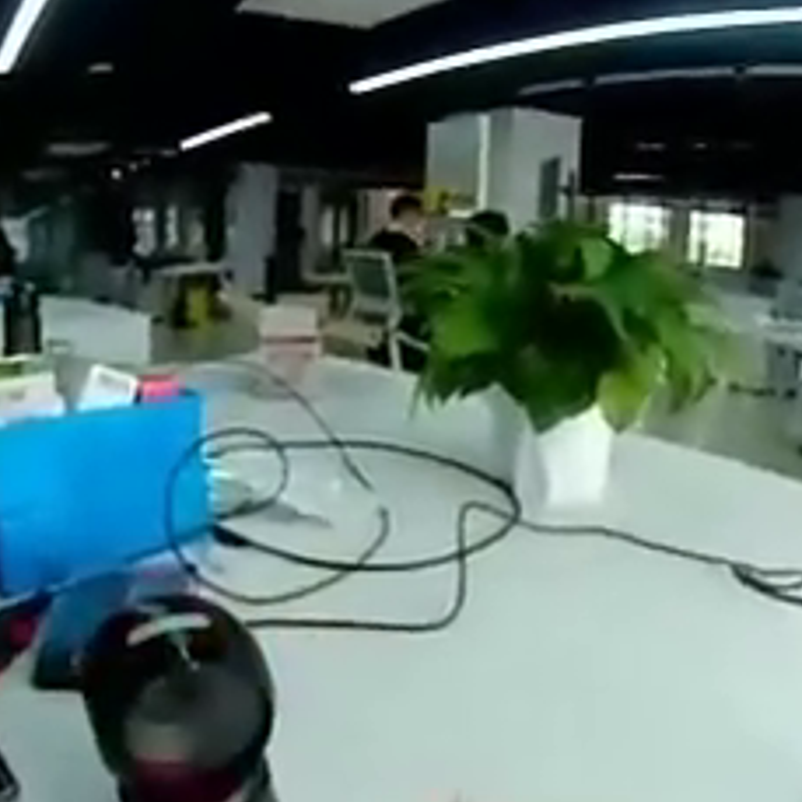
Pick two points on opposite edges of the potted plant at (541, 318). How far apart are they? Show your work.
True span ≈ 25.7 cm
Edges: (467, 242), (638, 418)
Apparent span = √((638 − 467)² + (418 − 242)²) = 245 px
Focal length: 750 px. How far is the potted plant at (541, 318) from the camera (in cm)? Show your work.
Distance from the camera = focal length × true span / apparent span = 750 × 25.7 / 245 = 78.7 cm
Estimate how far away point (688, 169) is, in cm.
528.9
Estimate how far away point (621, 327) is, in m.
0.70
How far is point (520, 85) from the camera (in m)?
5.12
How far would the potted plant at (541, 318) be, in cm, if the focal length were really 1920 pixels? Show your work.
Distance from the camera = focal length × true span / apparent span = 1920 × 25.7 / 245 = 201.4 cm
